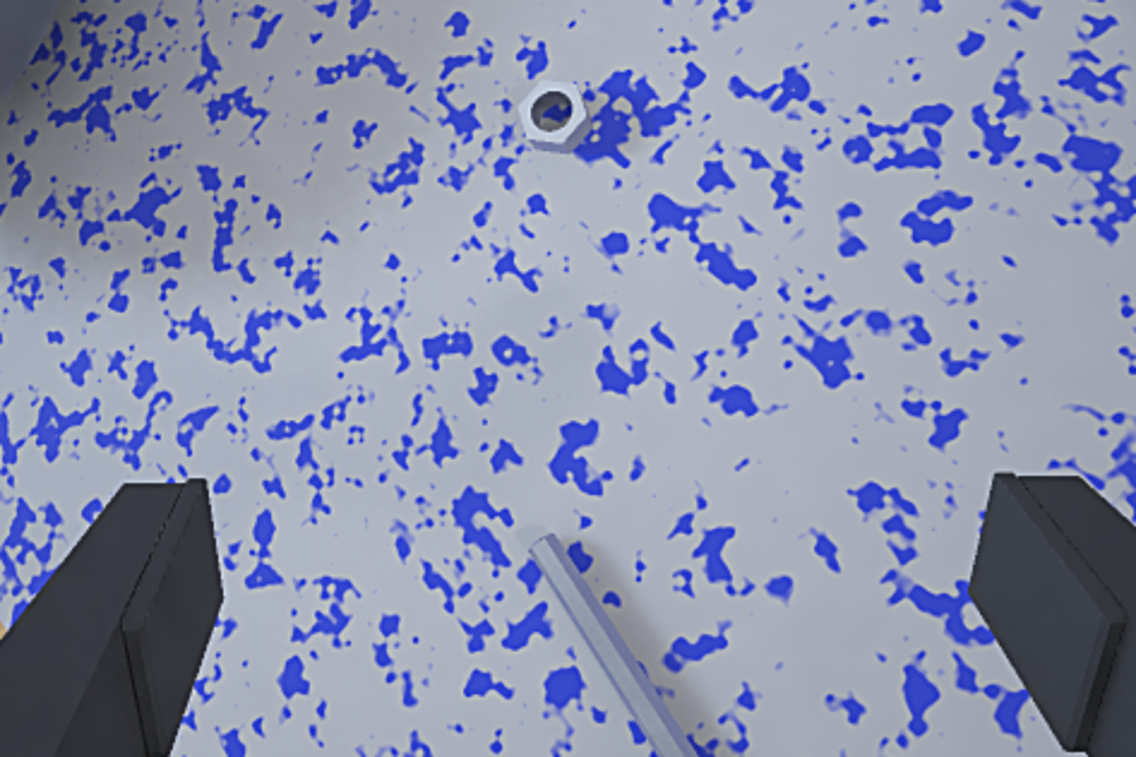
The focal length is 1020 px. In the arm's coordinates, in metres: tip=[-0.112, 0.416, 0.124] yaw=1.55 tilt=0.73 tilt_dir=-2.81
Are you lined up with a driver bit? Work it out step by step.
Driver bit: at (640, 695)
Where the gripper would land if lowered straight down: (697, 534)
Offset right in the image ≈ -0.011 m
Offset up in the image ≈ -0.027 m
Image right, in the arm's axes = (cos(yaw), sin(yaw)) = (cos(1.55), sin(1.55)) = (0.021, 1.000)
Image up, in the arm's axes = (-sin(yaw), cos(yaw)) = (-1.000, 0.021)
Move = offset right · image right + offset up · image up = -0.011 · (0.021, 1.000) + (-0.027) · (-1.000, 0.021) = (0.027, -0.012) m
Target = tip + move = (-0.112, 0.416) + (0.027, -0.012) = (-0.085, 0.404) m
Length of the move = √(0.027² + (-0.012)²) = 0.030 m
Lined up (within 0.02 m)? 0.030 ≥ 0.02, so no
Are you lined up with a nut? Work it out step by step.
Nut: at (541, 104)
Where the gripper would land if lowered straight down: (697, 534)
Offset right in the image ≈ -0.027 m
Offset up in the image ≈ 0.085 m
Image right, in the arm's axes = (cos(yaw), sin(yaw)) = (cos(1.55), sin(1.55)) = (0.021, 1.000)
Image up, in the arm's axes = (-sin(yaw), cos(yaw)) = (-1.000, 0.021)
Move = offset right · image right + offset up · image up = -0.027 · (0.021, 1.000) + 0.085 · (-1.000, 0.021) = (-0.086, -0.025) m
Target = tip + move = (-0.112, 0.416) + (-0.086, -0.025) = (-0.198, 0.391) m
Length of the move = √((-0.086)² + (-0.025)²) = 0.090 m
Lined up (within 0.02 m)? 0.090 ≥ 0.02, so no
